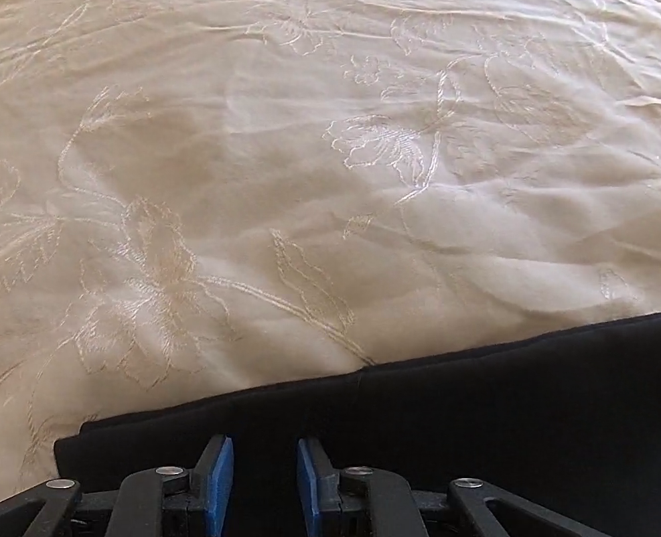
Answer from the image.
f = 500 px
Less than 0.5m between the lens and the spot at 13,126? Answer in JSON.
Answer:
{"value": true}
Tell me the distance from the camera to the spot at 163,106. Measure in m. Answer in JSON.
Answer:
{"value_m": 0.254}
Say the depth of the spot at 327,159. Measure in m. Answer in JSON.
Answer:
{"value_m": 0.235}
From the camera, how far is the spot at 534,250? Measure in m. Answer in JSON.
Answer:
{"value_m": 0.217}
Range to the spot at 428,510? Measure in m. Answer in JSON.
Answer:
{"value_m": 0.091}
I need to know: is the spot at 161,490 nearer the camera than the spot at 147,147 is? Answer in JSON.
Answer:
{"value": true}
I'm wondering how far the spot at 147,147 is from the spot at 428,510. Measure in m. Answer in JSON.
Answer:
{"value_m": 0.217}
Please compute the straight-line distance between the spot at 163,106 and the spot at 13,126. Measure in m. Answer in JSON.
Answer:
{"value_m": 0.101}
